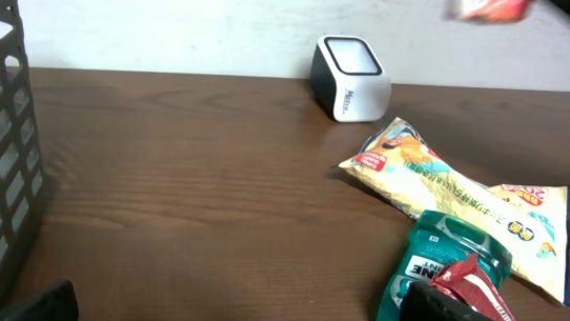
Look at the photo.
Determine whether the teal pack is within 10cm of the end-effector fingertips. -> nope
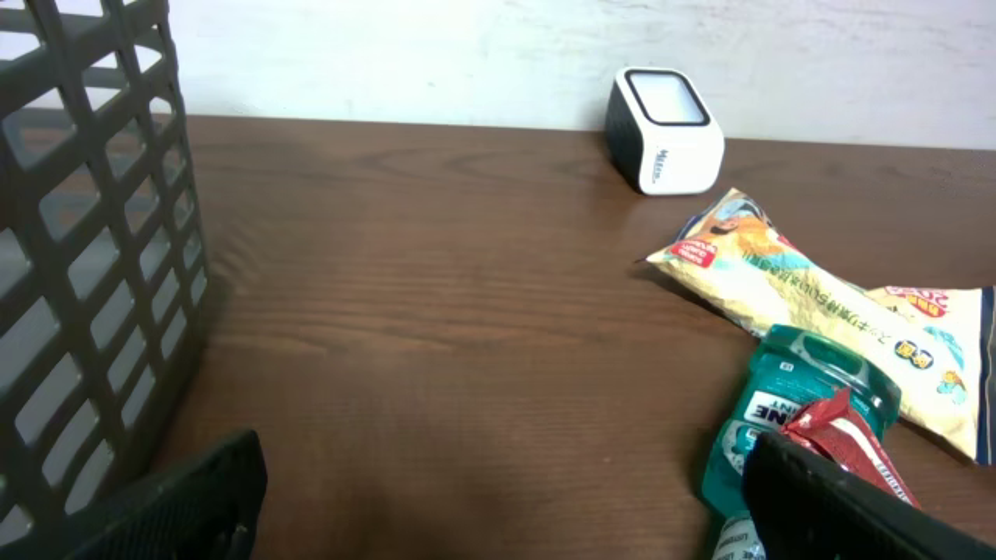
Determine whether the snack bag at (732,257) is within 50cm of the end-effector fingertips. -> yep
